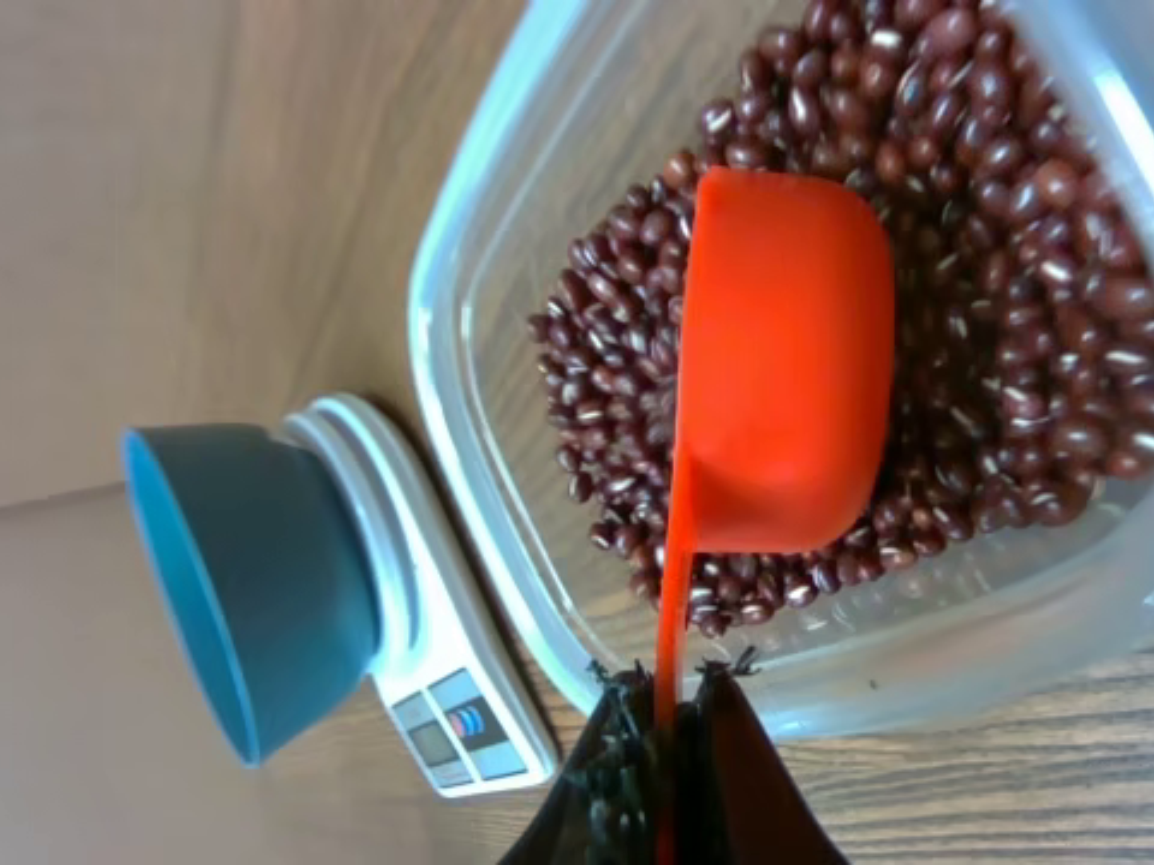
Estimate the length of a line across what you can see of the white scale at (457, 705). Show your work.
Actual span ≈ 21.0 cm
Edge pixels: (317, 403), (499, 790)
Span in pixels = sqrt((499 - 317)^2 + (790 - 403)^2) = 428 px
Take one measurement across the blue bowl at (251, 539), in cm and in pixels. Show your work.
Actual span ≈ 13.7 cm
Edge pixels: (207, 426), (318, 716)
Span in pixels = sqrt((318 - 207)^2 + (716 - 426)^2) = 311 px
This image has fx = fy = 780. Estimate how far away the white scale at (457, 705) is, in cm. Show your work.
Depth = focal length * actual span / span in pixels = 780 * 21.0 / 428 = 38.3 cm
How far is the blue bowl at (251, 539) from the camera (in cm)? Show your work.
Depth = focal length * actual span / span in pixels = 780 * 13.7 / 311 = 34.4 cm
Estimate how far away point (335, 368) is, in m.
0.44
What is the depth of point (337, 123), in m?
0.36
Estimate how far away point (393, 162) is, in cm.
32.5
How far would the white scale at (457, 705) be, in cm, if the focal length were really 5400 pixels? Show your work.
Depth = focal length * actual span / span in pixels = 5400 * 21.0 / 428 = 265.0 cm
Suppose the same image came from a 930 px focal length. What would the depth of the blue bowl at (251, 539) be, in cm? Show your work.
Depth = focal length * actual span / span in pixels = 930 * 13.7 / 311 = 41.0 cm
